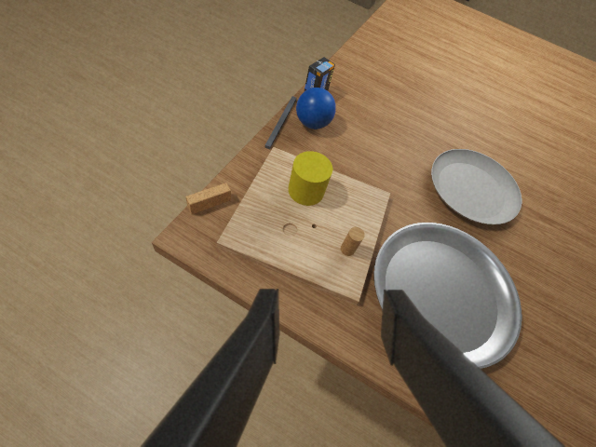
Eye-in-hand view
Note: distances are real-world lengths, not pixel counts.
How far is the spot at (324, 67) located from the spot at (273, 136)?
153 mm
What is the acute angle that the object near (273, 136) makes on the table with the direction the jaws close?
72 degrees
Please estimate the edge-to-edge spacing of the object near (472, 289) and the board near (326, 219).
7 mm
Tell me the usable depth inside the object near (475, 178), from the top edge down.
15 mm
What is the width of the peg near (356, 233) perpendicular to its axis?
21 mm
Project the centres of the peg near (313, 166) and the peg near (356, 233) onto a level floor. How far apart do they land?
109 mm
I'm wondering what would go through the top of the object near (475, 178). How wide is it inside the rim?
152 mm
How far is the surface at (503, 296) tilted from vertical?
59 degrees
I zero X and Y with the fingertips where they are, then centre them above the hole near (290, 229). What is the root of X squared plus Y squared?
200 mm
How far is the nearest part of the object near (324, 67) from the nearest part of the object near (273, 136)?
20 mm
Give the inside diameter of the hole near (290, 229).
21 mm
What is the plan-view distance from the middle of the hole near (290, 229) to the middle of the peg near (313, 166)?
73 mm
